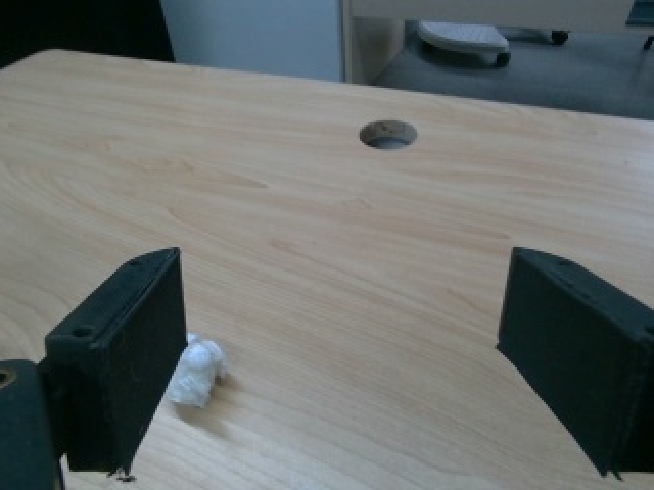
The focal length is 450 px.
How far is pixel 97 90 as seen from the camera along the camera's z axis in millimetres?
517

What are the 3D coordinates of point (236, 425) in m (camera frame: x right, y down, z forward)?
(-0.044, 0.087, 0.212)

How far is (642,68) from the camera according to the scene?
1716mm

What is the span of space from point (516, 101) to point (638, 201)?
4.765 feet

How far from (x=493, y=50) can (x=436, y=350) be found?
5.974 feet

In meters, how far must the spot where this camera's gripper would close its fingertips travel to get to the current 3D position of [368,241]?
0.19

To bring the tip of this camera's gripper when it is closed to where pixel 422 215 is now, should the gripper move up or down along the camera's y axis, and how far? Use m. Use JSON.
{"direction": "up", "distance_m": 0.027}

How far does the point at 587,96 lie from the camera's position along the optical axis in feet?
5.22

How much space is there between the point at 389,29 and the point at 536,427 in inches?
73.26

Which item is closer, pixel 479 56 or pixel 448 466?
pixel 448 466

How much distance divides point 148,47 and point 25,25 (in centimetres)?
41.3

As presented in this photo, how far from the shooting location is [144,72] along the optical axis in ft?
1.79

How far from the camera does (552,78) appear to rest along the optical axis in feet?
5.61

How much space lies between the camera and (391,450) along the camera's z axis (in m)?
0.20

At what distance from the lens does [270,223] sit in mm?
317

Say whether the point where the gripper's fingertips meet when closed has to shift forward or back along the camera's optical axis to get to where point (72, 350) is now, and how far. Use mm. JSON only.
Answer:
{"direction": "back", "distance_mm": 51}

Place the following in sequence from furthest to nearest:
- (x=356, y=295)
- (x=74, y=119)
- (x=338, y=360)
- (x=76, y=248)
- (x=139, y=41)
(x=139, y=41) > (x=74, y=119) > (x=76, y=248) > (x=356, y=295) > (x=338, y=360)

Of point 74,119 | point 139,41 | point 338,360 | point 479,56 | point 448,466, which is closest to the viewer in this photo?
point 448,466

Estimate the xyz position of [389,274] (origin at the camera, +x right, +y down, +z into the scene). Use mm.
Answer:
(38, 18, 275)

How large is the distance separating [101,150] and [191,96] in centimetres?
12.0

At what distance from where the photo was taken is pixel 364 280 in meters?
0.27

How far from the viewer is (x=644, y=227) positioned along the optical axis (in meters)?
0.29

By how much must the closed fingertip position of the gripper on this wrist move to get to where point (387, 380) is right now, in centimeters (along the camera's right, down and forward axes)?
(2.7, 6.2, 11.2)

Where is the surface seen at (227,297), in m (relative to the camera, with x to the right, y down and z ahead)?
(-0.061, 0.032, 0.270)

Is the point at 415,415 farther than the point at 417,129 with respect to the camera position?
No

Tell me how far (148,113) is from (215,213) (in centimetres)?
20.5
